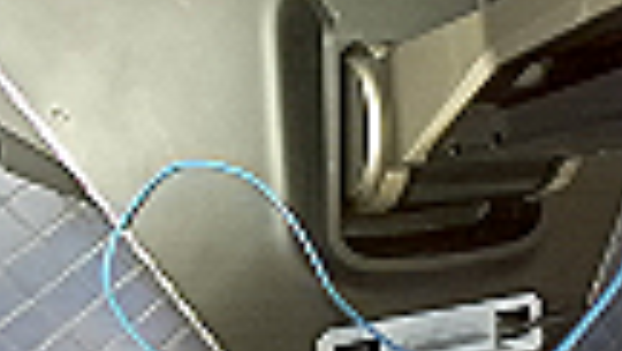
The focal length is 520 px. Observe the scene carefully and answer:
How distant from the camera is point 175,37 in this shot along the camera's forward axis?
0.384 meters

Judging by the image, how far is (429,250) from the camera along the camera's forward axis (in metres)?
0.426

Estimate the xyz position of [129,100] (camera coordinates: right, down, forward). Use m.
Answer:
(-0.123, -0.051, 0.373)

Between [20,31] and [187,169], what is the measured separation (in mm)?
134

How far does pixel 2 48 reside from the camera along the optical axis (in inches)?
13.92

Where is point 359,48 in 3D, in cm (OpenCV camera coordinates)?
(3.5, -8.9, 36.4)

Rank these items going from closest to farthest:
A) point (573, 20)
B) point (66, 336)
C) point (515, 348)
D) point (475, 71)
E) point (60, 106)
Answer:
point (573, 20)
point (475, 71)
point (60, 106)
point (515, 348)
point (66, 336)

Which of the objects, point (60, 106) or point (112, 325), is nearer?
point (60, 106)

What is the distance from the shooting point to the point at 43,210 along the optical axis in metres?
0.655

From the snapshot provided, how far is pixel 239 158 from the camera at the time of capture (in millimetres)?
392

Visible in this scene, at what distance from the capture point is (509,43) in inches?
9.45

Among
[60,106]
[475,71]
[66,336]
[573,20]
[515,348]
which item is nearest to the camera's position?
[573,20]

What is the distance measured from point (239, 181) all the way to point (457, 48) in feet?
0.626

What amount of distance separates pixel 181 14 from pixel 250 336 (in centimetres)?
24.1

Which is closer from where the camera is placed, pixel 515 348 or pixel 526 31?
pixel 526 31

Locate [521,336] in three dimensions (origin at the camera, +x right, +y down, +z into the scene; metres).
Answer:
(0.197, 0.151, 0.461)

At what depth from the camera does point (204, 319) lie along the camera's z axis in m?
0.380

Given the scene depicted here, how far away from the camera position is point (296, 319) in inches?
15.83

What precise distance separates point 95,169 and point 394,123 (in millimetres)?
202

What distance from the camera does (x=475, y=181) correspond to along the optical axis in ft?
1.205

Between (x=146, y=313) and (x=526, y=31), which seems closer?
(x=526, y=31)

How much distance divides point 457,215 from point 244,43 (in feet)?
0.822

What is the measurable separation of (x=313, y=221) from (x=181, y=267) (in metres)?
0.100
